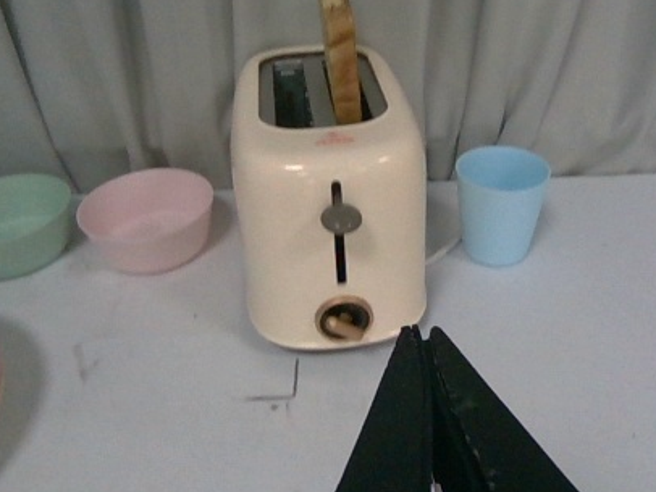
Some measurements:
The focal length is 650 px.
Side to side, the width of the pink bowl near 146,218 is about 115 millimeters.
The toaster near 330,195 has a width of 123 millimeters.
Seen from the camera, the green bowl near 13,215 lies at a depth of 612 millimeters.
